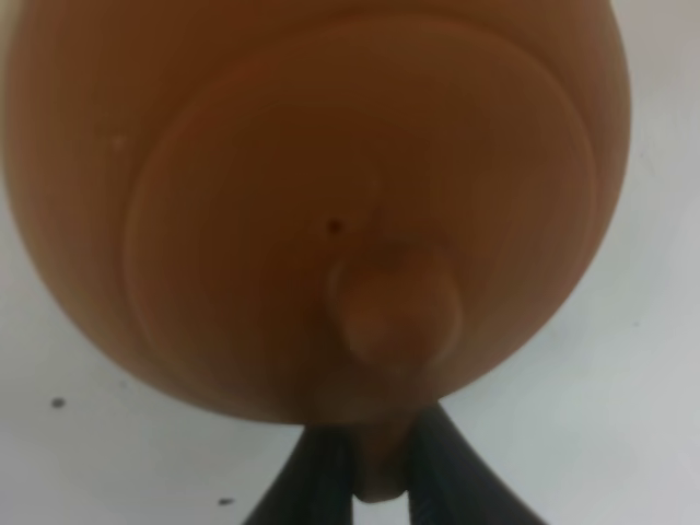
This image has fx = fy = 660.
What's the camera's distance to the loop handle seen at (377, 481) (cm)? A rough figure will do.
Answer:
It's roughly 11 cm from the lens.
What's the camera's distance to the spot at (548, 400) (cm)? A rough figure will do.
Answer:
It's roughly 24 cm from the lens.
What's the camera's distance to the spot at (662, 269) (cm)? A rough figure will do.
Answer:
It's roughly 22 cm from the lens.
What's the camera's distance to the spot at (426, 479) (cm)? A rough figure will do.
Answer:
It's roughly 10 cm from the lens.
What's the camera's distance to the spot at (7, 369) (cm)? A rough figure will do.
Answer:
It's roughly 17 cm from the lens.
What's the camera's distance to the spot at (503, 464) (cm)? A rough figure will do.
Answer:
It's roughly 25 cm from the lens.
